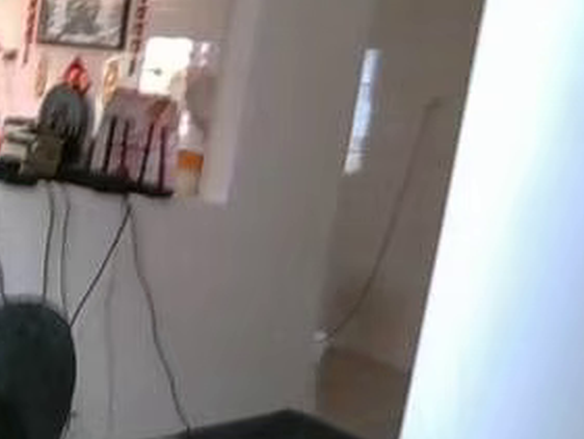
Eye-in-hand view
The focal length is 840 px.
What distance separates the point at (524,150) from the camera (millimeters)? Return JSON. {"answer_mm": 71}
i need the depth for the point at (474,292)
(in millimeters) Return JSON. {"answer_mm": 73}
Find the depth of the point at (535,327). (in millimeters) Return JSON. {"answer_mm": 70}
What's the camera depth reading for the point at (537,227) (millimeters)? Return JSON. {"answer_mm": 70}
Quick one: depth of the point at (55,338) (millimeters)? Return JSON. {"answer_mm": 85}
